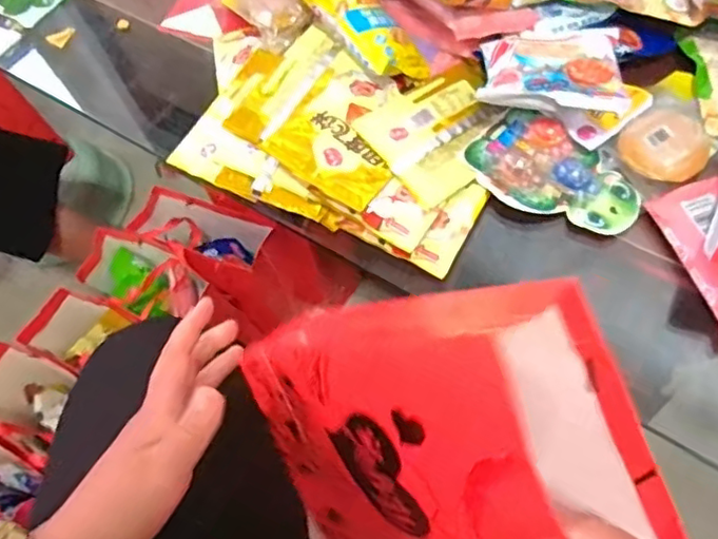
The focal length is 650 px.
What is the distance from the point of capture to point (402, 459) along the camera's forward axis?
38.8 centimetres

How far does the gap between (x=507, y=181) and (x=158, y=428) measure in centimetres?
32.7

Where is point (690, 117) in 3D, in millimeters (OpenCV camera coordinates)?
(293, -134, 544)

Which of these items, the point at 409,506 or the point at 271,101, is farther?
the point at 271,101

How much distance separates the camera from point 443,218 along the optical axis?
0.54 m

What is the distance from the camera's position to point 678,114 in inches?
21.57

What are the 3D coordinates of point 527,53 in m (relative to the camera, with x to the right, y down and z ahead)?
(0.141, -0.181, 0.522)

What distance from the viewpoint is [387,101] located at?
0.57 meters

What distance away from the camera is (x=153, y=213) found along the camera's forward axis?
90.4 centimetres

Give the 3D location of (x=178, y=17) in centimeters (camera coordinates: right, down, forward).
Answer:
(-19.6, -27.7, 70.9)

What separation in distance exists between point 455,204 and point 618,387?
0.735 ft

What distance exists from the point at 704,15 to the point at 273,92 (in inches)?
15.89

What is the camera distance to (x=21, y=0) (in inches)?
29.17

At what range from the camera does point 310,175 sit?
0.53 metres

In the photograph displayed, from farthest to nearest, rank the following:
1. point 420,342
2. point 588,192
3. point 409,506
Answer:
point 588,192, point 409,506, point 420,342

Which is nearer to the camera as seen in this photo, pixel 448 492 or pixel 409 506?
pixel 448 492

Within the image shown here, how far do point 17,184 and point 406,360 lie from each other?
692 millimetres

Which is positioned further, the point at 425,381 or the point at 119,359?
the point at 119,359

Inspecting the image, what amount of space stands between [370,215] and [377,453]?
0.644 feet

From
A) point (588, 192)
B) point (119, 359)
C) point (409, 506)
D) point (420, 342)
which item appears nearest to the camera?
point (420, 342)

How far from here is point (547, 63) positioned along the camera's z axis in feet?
1.65

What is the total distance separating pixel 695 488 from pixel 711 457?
0.05 m

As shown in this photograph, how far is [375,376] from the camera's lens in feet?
1.27
